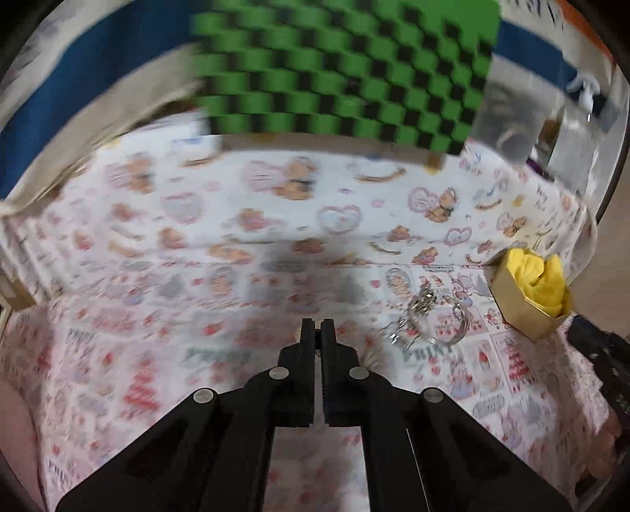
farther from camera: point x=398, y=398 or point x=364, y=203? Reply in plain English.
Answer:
That's point x=364, y=203.
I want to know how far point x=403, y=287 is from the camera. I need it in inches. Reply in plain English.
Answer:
Approximately 9.2 inches.
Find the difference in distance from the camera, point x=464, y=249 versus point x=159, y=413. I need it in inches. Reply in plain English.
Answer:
Just about 4.8 inches.
